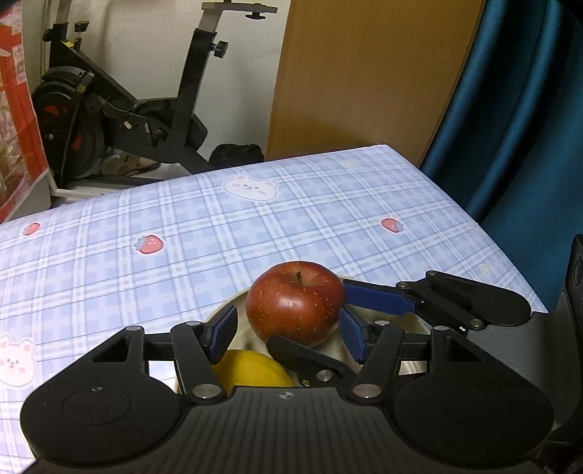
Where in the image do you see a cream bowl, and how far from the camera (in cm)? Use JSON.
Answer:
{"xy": [248, 341], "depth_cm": 18.0}

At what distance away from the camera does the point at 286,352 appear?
12.2 centimetres

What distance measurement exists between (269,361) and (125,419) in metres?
0.089

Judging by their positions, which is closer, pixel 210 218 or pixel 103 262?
pixel 103 262

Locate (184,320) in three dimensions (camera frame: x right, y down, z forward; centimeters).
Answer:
(-8.5, 6.0, 19.3)

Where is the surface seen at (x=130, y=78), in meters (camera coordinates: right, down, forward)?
(-0.641, -0.634, 0.773)

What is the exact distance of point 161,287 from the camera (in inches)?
8.13

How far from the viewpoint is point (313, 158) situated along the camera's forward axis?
0.384m

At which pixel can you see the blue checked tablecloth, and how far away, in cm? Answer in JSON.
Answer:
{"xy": [255, 226], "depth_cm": 27.1}

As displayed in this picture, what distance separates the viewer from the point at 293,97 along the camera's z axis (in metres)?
0.417

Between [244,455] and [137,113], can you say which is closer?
[244,455]

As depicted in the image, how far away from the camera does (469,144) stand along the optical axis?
418mm

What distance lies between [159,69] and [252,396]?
3.682 feet

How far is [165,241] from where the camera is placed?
237mm

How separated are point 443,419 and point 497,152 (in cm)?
48.4

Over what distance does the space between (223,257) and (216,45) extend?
26.44 inches

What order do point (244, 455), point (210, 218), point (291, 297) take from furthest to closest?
point (210, 218), point (291, 297), point (244, 455)

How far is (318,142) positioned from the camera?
48.2cm

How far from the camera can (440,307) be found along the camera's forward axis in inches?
6.23
